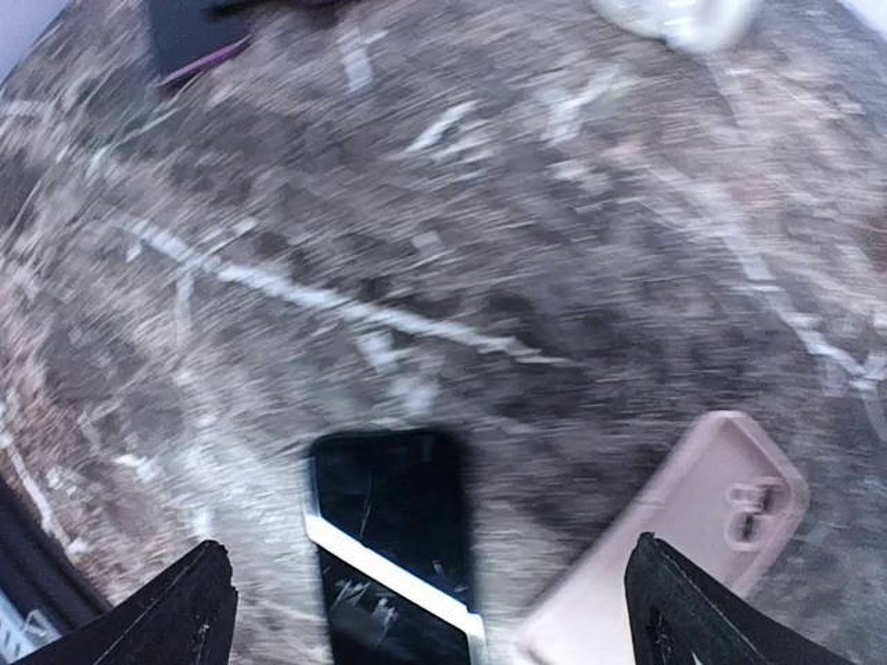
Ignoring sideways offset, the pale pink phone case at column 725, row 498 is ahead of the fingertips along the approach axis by 7.6 centimeters.
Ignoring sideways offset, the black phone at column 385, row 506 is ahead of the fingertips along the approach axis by 8.5 centimeters.
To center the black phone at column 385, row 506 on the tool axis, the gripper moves 2.0 centimeters to the left and 6.7 centimeters down.
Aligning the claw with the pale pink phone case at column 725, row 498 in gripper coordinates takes 14.2 centimeters to the right and 6.7 centimeters down.
